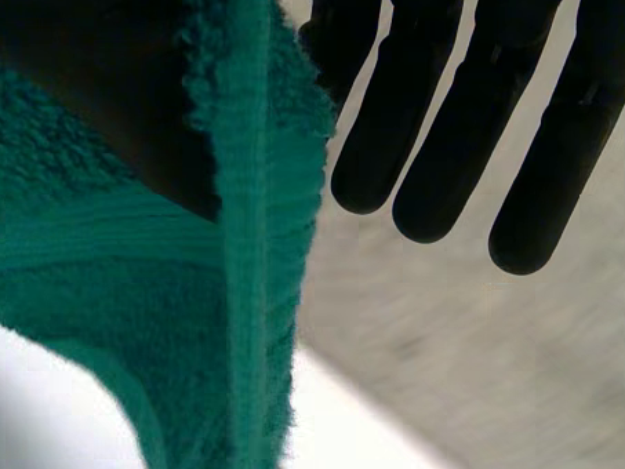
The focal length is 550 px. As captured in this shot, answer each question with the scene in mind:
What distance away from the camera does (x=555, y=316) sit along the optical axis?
513 mm

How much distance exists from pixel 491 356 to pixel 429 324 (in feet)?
0.23

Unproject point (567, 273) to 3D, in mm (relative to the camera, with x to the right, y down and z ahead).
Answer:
(249, 38, 511)

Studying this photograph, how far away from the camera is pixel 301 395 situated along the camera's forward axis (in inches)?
19.58

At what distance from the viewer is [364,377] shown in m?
0.58

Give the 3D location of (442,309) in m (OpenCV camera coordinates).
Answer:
(0.134, 0.078, 0.553)

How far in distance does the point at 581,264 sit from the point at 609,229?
0.04 metres

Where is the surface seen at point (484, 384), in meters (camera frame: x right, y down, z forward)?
(0.175, 0.152, 0.534)

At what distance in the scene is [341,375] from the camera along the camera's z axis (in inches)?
23.12

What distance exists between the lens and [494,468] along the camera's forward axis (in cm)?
52.7

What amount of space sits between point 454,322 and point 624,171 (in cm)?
21.9

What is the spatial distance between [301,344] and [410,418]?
0.14 meters

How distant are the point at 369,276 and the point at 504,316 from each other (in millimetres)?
146

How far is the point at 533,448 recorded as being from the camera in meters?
0.52

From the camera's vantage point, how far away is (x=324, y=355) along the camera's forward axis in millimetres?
596

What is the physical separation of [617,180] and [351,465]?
14.17 inches

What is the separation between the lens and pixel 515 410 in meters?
0.52

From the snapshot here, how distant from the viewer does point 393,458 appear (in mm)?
493
